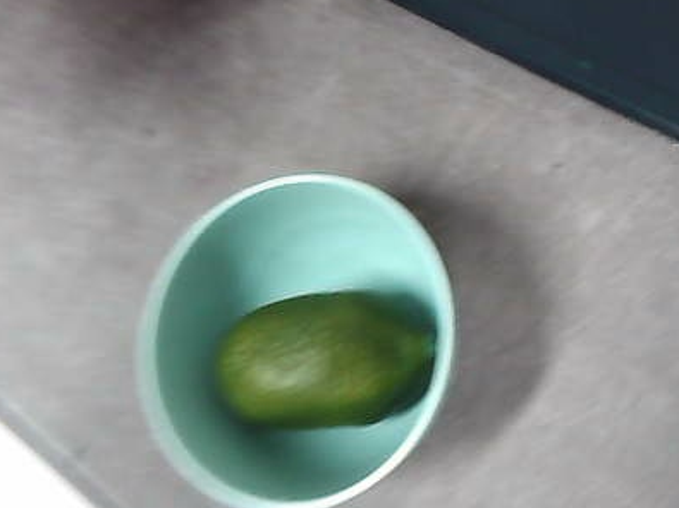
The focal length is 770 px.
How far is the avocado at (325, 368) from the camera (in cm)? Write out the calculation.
Physical size ≈ 5.2 cm
Edges: (320, 293), (329, 428)
Apparent size = √((329 - 320)² + (428 - 293)²) = 135 px
Distance = focal length × physical size / apparent size = 770 × 5.2 / 135 = 29.7 cm
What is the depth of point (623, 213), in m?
0.29
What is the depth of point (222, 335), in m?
0.32
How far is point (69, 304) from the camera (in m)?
0.39
